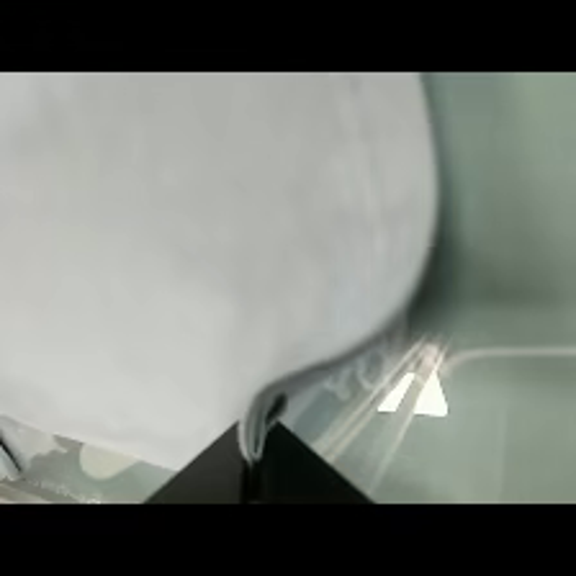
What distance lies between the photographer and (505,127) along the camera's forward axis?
0.432 ft

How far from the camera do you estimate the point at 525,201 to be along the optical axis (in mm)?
137

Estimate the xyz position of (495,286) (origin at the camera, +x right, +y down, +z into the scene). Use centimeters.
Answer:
(6.3, -0.9, 15.3)

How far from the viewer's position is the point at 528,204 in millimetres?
137

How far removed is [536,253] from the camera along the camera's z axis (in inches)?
5.57

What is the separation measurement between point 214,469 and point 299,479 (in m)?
0.022

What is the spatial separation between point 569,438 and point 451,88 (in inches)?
3.86

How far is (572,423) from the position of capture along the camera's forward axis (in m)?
0.158

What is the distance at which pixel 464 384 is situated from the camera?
174 millimetres

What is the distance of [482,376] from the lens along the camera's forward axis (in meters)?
0.169

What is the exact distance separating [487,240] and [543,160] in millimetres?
24

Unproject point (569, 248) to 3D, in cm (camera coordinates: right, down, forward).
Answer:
(7.3, -1.7, 13.6)

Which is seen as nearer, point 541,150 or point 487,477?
point 541,150

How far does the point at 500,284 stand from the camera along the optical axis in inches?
5.95

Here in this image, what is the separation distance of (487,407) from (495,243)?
0.172 ft

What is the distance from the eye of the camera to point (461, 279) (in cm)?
15.7

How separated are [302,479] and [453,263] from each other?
0.069 metres

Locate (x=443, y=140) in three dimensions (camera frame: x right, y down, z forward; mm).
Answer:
(46, -43, 141)
